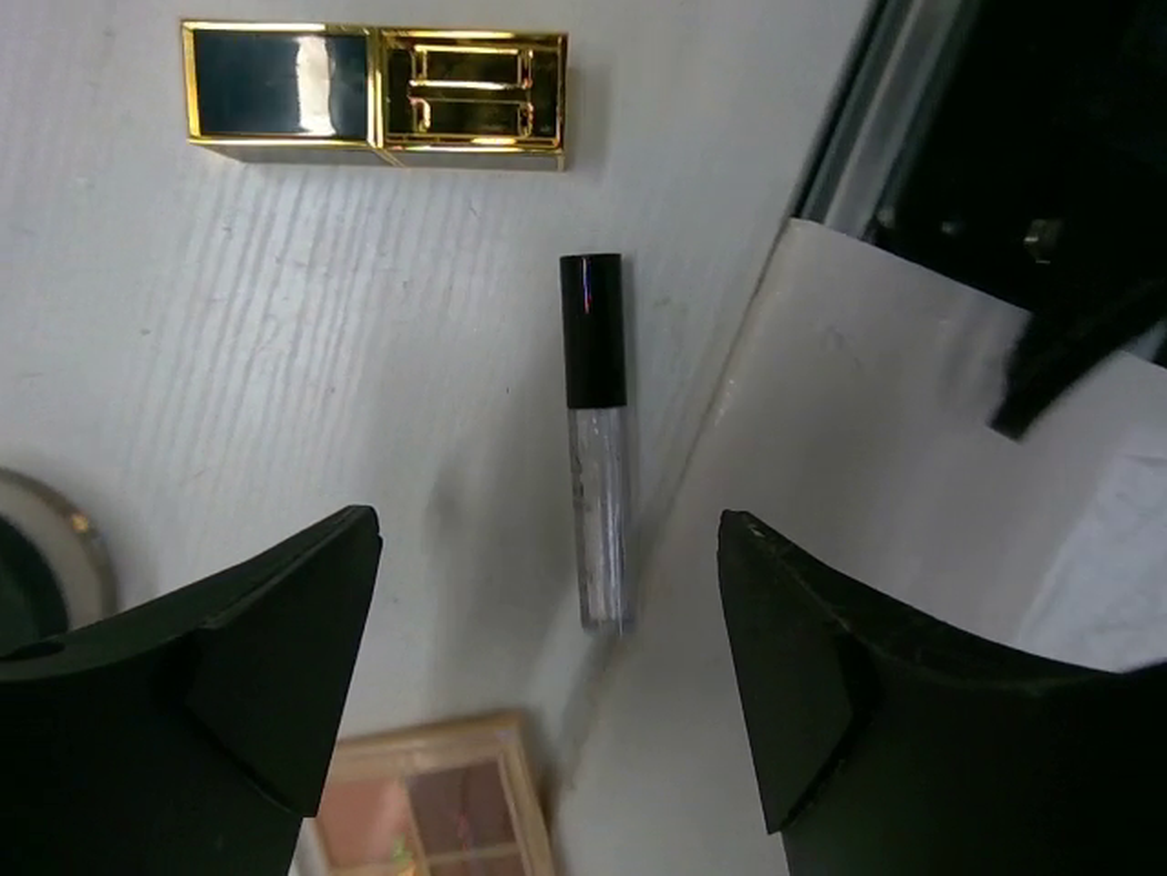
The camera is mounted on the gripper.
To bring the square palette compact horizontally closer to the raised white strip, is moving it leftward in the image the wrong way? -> yes
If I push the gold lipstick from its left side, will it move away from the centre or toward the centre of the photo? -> toward the centre
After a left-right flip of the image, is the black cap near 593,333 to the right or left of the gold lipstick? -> left
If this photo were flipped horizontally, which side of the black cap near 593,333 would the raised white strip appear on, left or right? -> left
